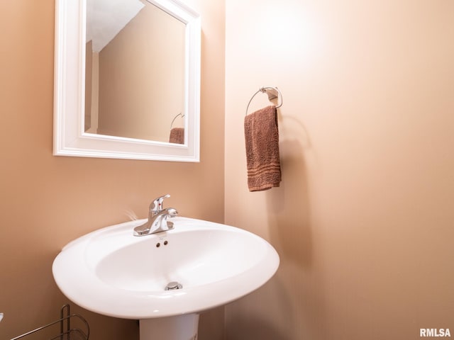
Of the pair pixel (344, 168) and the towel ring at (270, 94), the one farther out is the towel ring at (270, 94).
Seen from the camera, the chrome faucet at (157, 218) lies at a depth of 0.737 meters.
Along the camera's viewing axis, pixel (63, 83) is 0.655 meters out.
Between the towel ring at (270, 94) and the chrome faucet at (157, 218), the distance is 0.584 meters.
